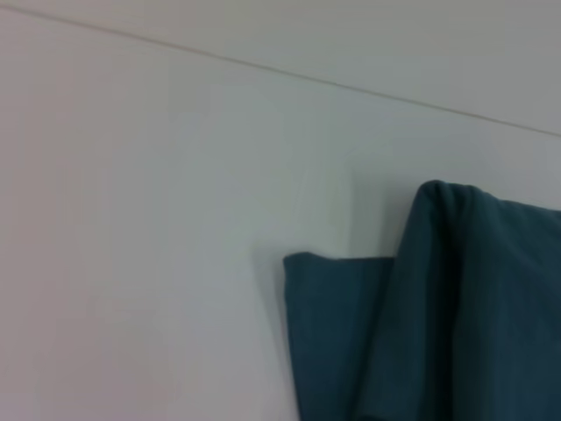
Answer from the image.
Prompt: What's the depth of the point at (x=166, y=231) in this frame? Round it.
Response: 24 centimetres

Prompt: Can you see whether the point at (x=95, y=260) or the point at (x=355, y=198) is farther from the camera?
Response: the point at (x=355, y=198)

Prompt: So how far is the point at (x=166, y=231) from the point at (x=301, y=115)? Round it.
Response: 11 centimetres

Prompt: Depth to the point at (x=326, y=111), please. Round it.
Response: 31 centimetres

